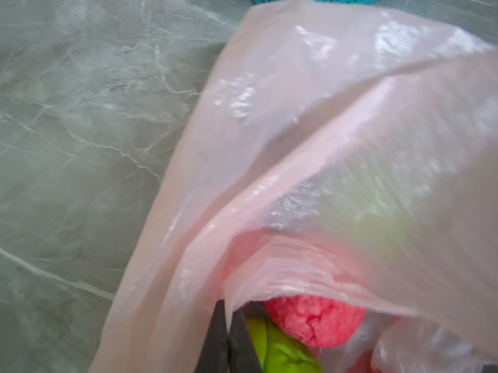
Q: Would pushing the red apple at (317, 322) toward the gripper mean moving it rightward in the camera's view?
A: no
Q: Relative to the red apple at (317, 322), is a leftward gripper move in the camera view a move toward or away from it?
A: away from
